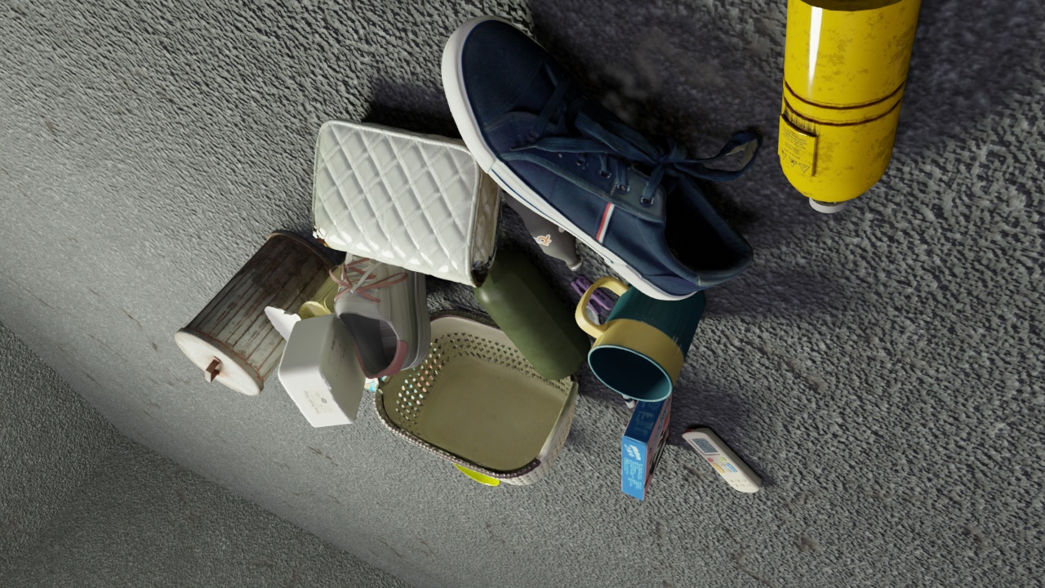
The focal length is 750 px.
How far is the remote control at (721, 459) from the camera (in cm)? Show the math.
Opposite edges: (690, 427), (755, 492)
Actual size across the line of sight ≈ 11.4 cm
Size in the image = sqrt((755 - 690)^2 + (492 - 427)^2) = 92 px
Distance = focal length * actual size / size in the image = 750 * 11.4 / 92 = 92.9 cm
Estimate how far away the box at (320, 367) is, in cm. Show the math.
Opposite edges: (295, 313), (317, 427)
Actual size across the line of sight ≈ 13.9 cm
Size in the image = sqrt((317 - 295)^2 + (427 - 313)^2) = 116 px
Distance = focal length * actual size / size in the image = 750 * 13.9 / 116 = 89.9 cm
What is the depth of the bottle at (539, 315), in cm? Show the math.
Opposite edges: (492, 265), (578, 371)
Actual size across the line of sight ≈ 14.8 cm
Size in the image = sqrt((578 - 492)^2 + (371 - 265)^2) = 136 px
Distance = focal length * actual size / size in the image = 750 * 14.8 / 136 = 81.6 cm
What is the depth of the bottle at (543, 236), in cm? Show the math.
Opposite edges: (504, 193), (581, 265)
Actual size across the line of sight ≈ 10.2 cm
Size in the image = sqrt((581 - 504)^2 + (265 - 193)^2) = 105 px
Distance = focal length * actual size / size in the image = 750 * 10.2 / 105 = 72.9 cm
